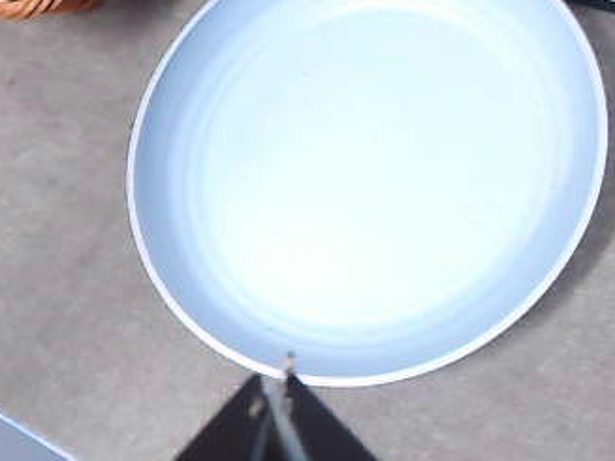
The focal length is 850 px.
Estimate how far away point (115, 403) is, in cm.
37.8
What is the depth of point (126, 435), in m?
0.372
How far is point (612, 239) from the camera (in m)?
0.327
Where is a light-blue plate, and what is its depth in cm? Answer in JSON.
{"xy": [371, 151], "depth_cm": 37.0}
